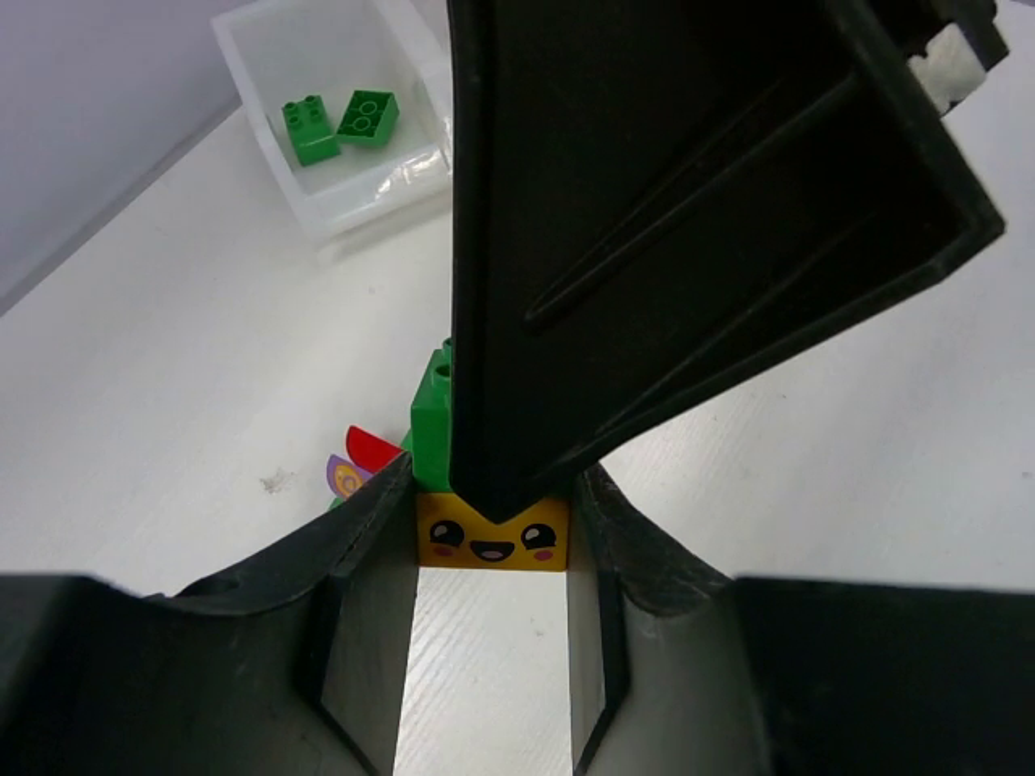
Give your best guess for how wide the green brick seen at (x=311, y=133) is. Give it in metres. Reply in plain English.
roughly 0.030 metres
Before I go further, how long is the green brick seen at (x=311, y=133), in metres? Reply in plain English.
Roughly 0.049 metres at its longest.
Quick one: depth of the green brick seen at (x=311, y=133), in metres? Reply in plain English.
Maybe 0.463 metres.
